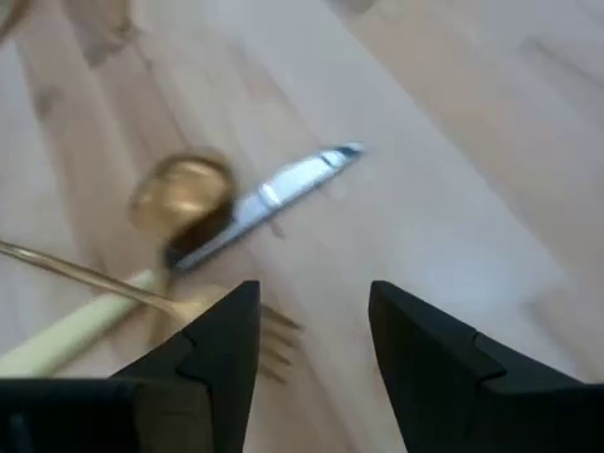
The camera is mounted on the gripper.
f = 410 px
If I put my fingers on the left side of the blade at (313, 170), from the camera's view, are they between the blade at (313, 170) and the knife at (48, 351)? yes
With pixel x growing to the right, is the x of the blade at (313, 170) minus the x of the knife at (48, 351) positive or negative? positive
